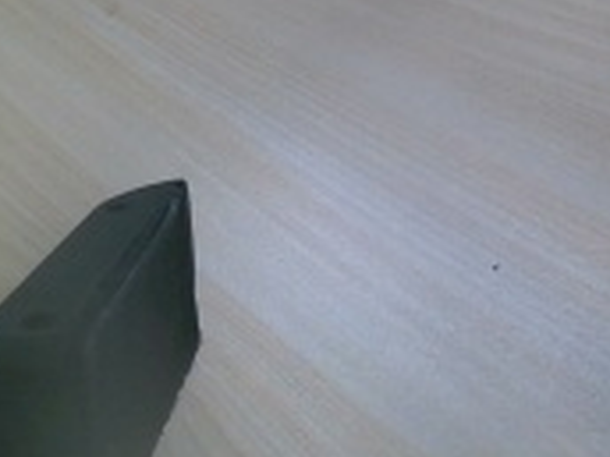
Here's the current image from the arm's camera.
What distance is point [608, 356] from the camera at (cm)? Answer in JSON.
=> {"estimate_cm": 13.5}
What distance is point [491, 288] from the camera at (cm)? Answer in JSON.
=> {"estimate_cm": 15.0}
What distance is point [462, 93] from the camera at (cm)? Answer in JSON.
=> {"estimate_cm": 17.7}
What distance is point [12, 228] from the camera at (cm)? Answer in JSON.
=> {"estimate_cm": 21.1}
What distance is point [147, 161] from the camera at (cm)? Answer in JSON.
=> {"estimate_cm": 20.5}
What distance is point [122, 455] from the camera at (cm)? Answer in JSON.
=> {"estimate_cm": 8.1}
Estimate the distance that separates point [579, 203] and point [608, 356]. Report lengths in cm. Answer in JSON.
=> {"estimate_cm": 3.2}
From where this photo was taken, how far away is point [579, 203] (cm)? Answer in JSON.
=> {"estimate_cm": 15.2}
